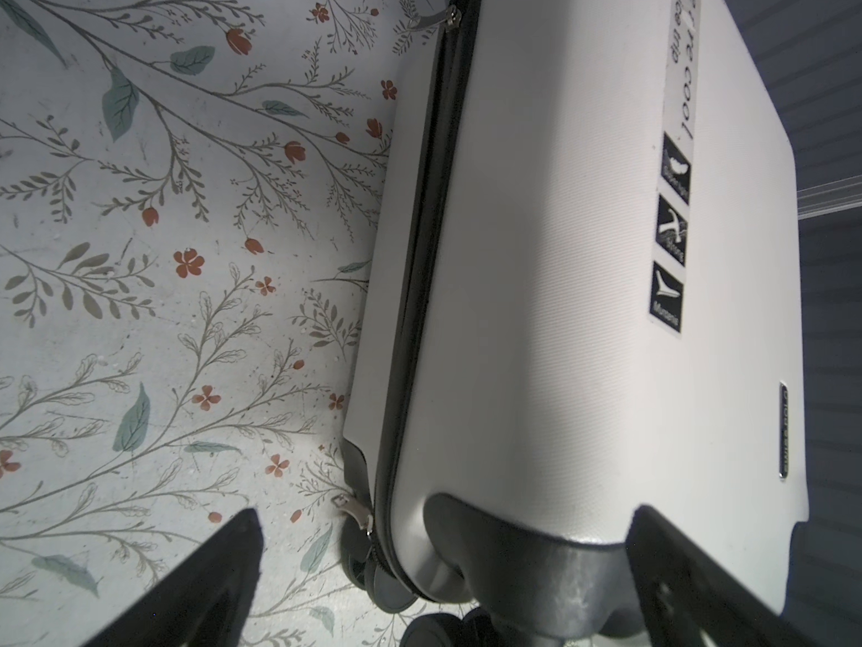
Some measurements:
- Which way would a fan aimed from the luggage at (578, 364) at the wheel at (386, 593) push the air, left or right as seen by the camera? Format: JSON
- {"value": "left"}
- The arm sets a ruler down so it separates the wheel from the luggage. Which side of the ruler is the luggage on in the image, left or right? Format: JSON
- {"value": "right"}
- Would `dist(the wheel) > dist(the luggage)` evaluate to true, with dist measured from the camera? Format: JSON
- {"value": "yes"}
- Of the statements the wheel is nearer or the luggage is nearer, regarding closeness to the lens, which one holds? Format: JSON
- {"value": "the luggage is nearer"}
